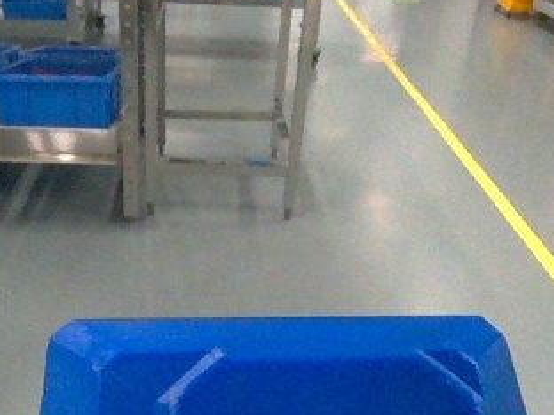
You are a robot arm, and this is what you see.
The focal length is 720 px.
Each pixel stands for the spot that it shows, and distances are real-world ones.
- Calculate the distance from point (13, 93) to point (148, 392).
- Approximately 211.3 centimetres
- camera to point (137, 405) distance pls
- Approximately 6.2 centimetres
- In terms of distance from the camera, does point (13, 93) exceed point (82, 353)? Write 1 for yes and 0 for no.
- 1
